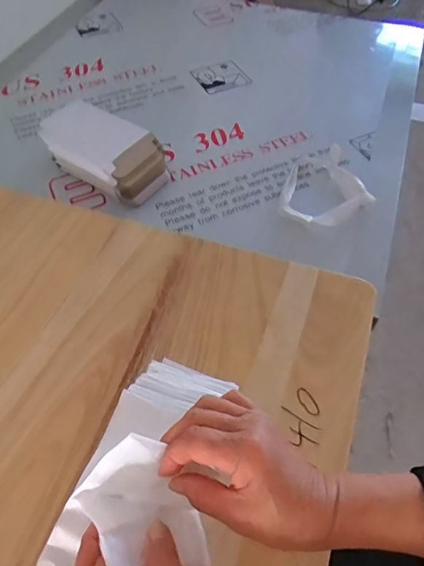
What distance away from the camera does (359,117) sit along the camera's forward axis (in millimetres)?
1038

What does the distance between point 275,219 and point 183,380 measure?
315mm

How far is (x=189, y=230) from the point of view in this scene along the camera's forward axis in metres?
0.638

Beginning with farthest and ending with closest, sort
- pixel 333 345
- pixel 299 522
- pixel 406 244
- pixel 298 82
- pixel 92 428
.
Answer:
pixel 406 244, pixel 298 82, pixel 333 345, pixel 92 428, pixel 299 522

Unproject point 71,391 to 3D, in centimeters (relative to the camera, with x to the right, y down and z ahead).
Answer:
(-13.3, 10.2, 42.8)

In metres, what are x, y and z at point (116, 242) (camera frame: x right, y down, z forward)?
(-0.112, -0.048, 0.534)

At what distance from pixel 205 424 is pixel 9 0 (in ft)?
4.255

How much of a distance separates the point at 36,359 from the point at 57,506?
5.47 inches

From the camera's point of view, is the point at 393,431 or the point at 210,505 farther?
the point at 393,431

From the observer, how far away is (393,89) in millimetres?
956

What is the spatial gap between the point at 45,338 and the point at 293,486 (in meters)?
0.291

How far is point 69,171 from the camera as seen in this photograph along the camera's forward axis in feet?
2.251

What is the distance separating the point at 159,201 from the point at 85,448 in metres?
0.380

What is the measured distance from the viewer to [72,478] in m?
0.386

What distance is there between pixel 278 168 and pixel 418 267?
0.612 metres

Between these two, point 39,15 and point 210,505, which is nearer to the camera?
point 210,505

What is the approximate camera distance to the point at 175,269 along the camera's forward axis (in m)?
0.521

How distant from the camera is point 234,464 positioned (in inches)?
11.07

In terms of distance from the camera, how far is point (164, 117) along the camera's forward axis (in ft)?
2.594

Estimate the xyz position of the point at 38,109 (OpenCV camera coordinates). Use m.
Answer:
(-0.308, -0.307, 0.802)

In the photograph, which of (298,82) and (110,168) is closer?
(110,168)

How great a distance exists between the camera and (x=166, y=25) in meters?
1.008

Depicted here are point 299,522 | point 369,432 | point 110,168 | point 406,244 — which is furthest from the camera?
point 406,244
